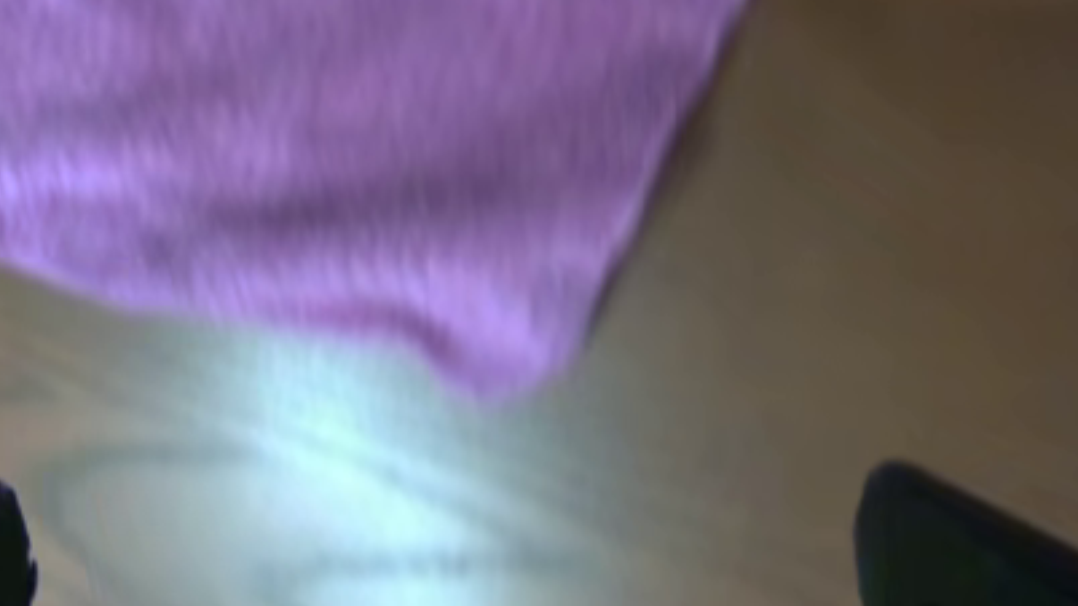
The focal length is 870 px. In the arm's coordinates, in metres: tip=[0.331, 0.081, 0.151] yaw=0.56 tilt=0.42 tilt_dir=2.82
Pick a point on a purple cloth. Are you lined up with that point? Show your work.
Purple cloth: at (277, 1)
Going straight down, the gripper lands at: (579, 284)
Offset right in the picture ~ -0.094 m
Offset up in the picture ~ 0.084 m
Picture right, in the arm's axes = (cos(yaw), sin(yaw)) = (cos(0.56), sin(0.56)) = (0.847, 0.531)
Picture up, in the arm's axes = (-sin(yaw), cos(yaw)) = (-0.531, 0.847)
Move = offset right * picture right + offset up * picture up = -0.094 * (0.847, 0.531) + 0.084 * (-0.531, 0.847) = (-0.124, 0.021) m
Goal = tip + move = (0.331, 0.081) + (-0.124, 0.021) = (0.207, 0.102) m
Distance to move = sqrt((-0.124)**2 + 0.021**2) = 0.126 m
Lined up (within 0.02 m)? 0.126 >= 0.02, so no
